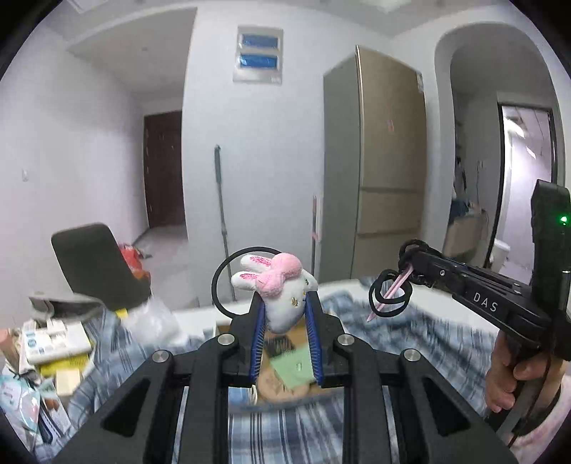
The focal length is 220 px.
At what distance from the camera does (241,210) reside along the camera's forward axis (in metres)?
1.397

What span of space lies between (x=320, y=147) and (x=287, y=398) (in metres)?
1.455

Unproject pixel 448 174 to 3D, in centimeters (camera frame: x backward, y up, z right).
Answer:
(-127.3, 50.4, 124.5)

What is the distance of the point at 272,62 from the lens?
110.8cm

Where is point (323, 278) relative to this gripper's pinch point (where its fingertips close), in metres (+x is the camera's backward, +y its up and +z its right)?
(-1.524, -0.255, 0.291)

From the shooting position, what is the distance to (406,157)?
1042mm

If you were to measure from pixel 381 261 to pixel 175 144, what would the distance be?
370.3 centimetres

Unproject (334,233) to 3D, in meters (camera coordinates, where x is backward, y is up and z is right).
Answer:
(-1.405, 0.047, 0.318)

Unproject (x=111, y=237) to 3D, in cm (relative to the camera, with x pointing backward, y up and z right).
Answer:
(-69.4, 1.4, -71.5)

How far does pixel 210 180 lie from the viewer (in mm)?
1282

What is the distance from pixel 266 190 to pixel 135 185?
9.353ft

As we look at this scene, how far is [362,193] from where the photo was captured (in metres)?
1.051

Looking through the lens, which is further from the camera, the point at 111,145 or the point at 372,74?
the point at 111,145

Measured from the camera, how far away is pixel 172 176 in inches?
134.50

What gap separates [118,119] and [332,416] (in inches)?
139.10

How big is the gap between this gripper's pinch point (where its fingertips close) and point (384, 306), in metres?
0.118

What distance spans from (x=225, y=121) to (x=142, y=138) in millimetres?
3063

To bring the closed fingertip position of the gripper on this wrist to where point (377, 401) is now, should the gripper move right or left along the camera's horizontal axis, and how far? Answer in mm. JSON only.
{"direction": "right", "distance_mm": 26}

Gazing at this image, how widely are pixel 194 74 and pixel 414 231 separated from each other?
68.68 inches

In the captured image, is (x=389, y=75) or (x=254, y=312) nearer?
(x=254, y=312)

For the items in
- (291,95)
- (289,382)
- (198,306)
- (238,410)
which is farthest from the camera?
(198,306)

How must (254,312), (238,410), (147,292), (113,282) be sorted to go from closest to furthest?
1. (254,312)
2. (238,410)
3. (113,282)
4. (147,292)

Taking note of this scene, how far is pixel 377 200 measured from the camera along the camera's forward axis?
1082 millimetres

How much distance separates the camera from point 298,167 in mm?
1408

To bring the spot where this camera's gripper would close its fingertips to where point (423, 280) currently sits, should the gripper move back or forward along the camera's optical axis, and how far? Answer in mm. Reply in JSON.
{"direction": "forward", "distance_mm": 43}

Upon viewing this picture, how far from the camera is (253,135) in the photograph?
126.5cm

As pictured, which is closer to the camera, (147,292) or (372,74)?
(372,74)
